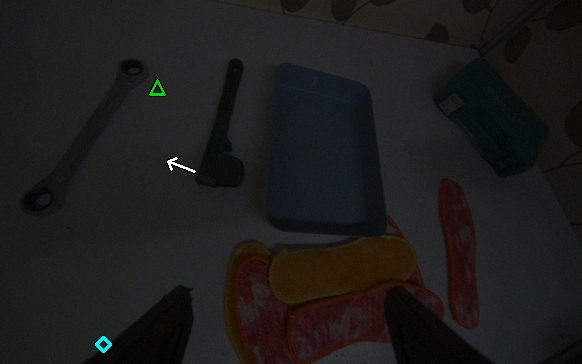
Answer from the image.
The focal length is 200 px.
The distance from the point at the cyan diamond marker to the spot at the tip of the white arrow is 8.1 in.
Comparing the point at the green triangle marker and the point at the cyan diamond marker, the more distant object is the point at the green triangle marker.
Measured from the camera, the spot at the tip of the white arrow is 11.4 in away.
